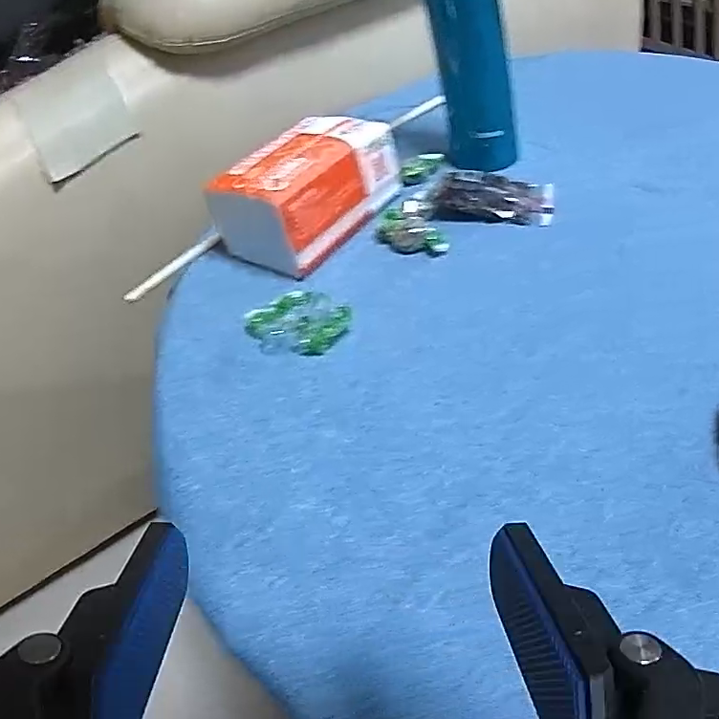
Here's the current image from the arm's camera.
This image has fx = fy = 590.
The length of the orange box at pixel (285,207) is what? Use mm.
~156 millimeters
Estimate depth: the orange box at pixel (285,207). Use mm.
~385 millimeters
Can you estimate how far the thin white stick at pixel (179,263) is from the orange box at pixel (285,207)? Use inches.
~5 inches
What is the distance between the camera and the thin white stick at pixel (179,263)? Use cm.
~48 centimeters
